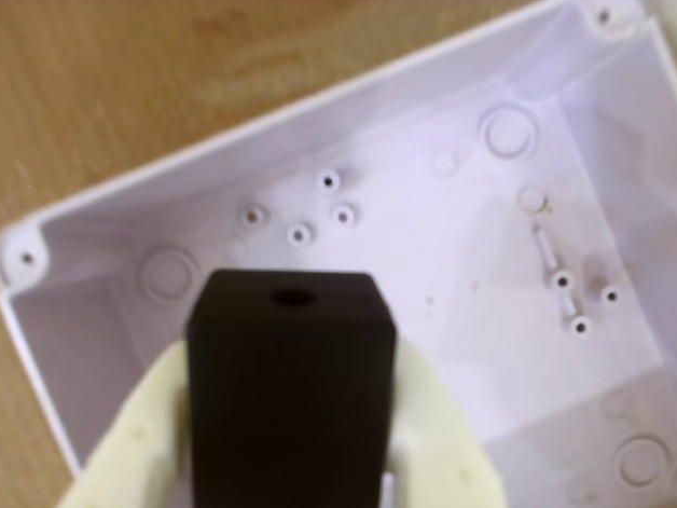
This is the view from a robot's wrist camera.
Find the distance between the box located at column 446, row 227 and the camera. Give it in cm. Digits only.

20.4

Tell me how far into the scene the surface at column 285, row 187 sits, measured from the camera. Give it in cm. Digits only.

20.2

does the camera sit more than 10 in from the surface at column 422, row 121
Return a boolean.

False

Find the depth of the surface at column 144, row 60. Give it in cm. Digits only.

20.0

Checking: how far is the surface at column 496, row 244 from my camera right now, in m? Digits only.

0.205

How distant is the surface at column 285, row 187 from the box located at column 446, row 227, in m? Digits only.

0.036

